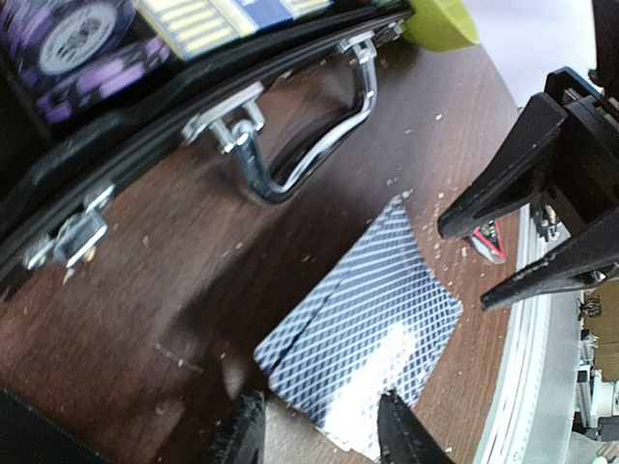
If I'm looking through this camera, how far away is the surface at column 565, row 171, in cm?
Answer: 12.8 centimeters
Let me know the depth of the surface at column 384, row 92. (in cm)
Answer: 19.7 centimeters
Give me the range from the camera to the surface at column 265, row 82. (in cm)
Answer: 10.3 centimeters
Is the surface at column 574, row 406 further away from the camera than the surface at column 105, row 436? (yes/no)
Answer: yes
